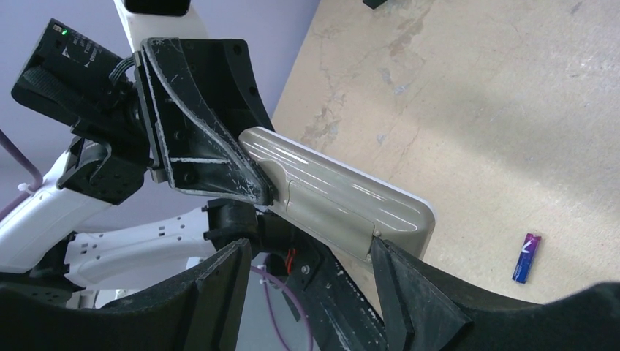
**Is the bluish-purple battery seen at <532, 239> to your left, gripper-wise?
(a) No
(b) Yes**
a

